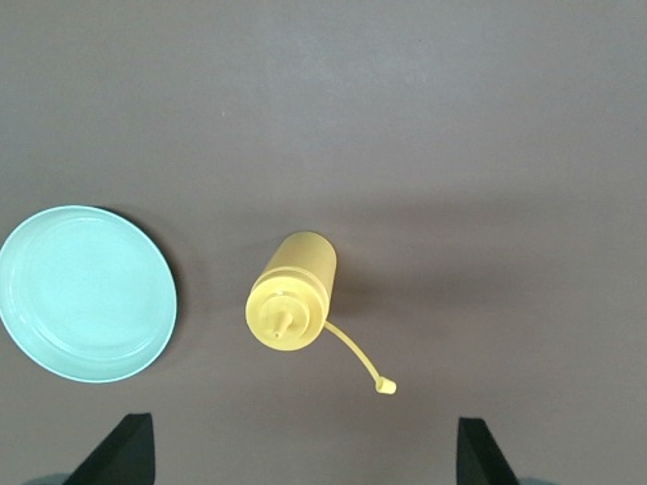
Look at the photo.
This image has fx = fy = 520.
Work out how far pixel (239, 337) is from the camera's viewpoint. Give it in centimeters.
58.4
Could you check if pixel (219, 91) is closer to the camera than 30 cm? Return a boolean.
false
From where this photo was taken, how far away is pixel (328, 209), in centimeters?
54.3
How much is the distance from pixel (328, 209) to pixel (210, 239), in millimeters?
132
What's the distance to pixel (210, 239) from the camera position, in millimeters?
560
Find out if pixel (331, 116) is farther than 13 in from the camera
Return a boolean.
true
